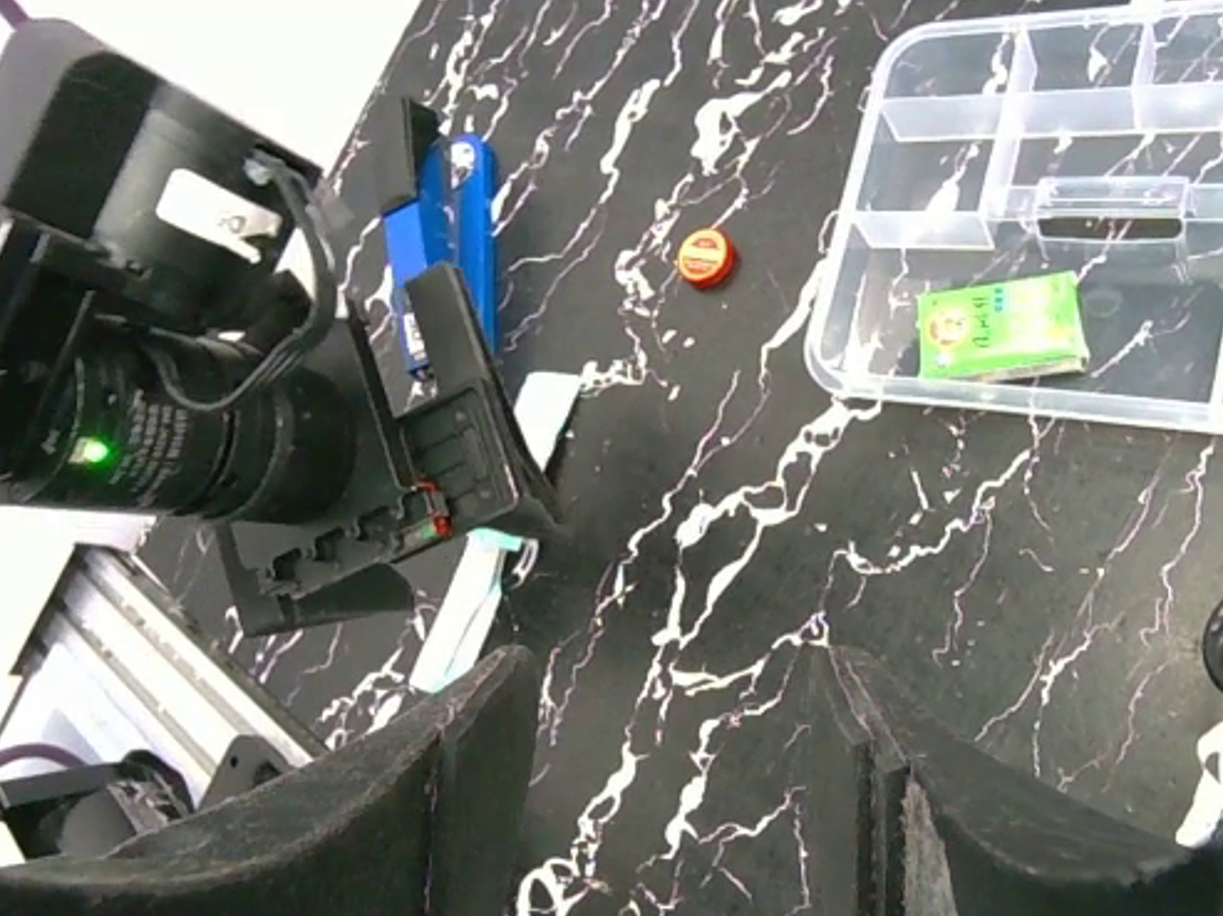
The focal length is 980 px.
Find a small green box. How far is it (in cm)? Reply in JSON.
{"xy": [1005, 328], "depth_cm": 34.4}
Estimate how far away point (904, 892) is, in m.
0.082
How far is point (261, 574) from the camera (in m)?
0.349
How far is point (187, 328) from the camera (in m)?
0.265
